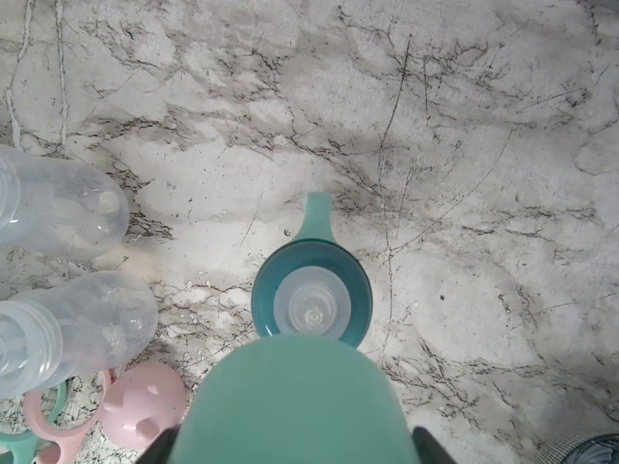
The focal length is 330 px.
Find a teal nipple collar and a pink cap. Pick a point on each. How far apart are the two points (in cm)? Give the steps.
Teal nipple collar: at (312, 294), depth: about 16.9 cm
Pink cap: at (145, 400), depth: about 28.0 cm
Difference across the image: about 16.5 cm
Depth difference = 28.0 - 16.9 = 11.1 cm
Distance = sqrt(difference across the image^2 + depth difference^2) = sqrt(16.5^2 + 11.1^2) = 19.9 cm
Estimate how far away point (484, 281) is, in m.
0.314
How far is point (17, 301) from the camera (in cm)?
19.1
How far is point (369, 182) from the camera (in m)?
0.317
